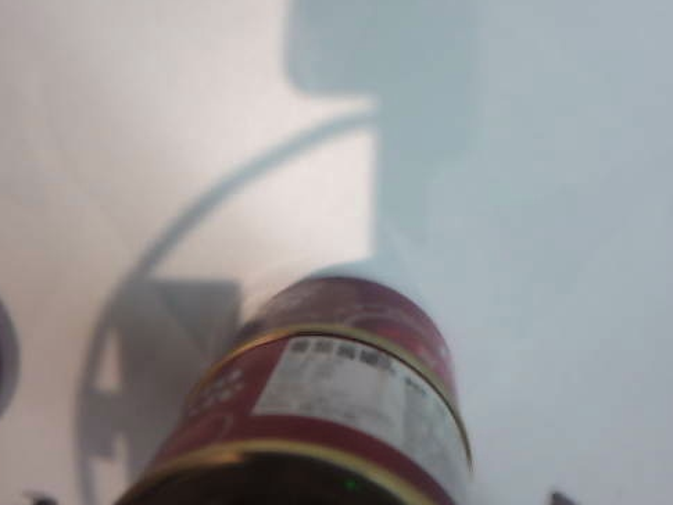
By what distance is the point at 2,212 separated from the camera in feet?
0.494

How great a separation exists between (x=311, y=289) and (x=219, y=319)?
0.027m

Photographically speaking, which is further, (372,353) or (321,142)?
(321,142)

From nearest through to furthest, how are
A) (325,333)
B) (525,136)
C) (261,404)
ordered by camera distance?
1. (261,404)
2. (325,333)
3. (525,136)

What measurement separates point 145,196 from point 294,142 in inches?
1.45

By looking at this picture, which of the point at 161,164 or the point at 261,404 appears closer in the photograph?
the point at 261,404

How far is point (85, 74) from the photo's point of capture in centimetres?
13.9

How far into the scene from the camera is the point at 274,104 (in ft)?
0.447

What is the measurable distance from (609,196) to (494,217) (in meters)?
0.024

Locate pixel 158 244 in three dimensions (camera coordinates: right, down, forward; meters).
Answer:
(-0.041, -0.002, 0.148)

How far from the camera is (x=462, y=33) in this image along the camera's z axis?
0.419 feet

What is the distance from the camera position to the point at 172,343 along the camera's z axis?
15.5 cm

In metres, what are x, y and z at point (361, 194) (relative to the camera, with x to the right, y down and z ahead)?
(0.006, -0.013, 0.139)

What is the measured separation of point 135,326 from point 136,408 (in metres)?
0.022

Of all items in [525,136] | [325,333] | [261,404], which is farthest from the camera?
[525,136]

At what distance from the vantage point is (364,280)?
0.143 m

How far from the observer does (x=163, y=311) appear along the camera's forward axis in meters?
0.153

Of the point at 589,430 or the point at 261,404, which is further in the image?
the point at 589,430

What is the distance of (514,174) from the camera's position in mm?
134

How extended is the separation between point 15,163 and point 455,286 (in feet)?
0.339

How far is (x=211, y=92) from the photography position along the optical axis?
0.137m

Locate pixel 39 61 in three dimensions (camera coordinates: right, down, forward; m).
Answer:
(-0.064, -0.041, 0.140)

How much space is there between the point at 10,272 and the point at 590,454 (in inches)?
5.73
